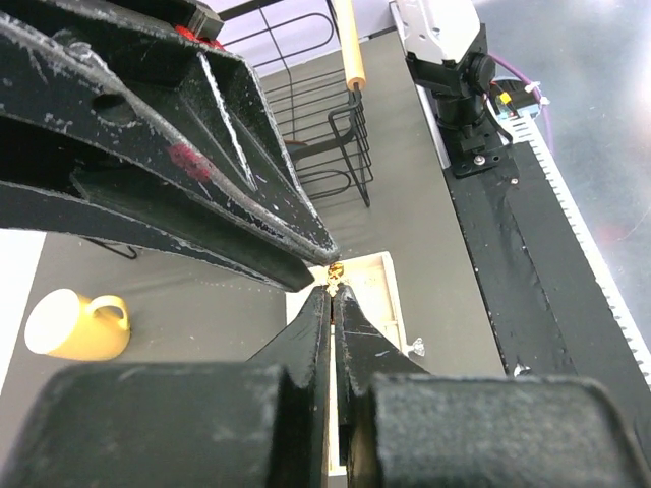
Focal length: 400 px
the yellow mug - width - 82 millimeters.
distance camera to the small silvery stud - 432 millimeters.
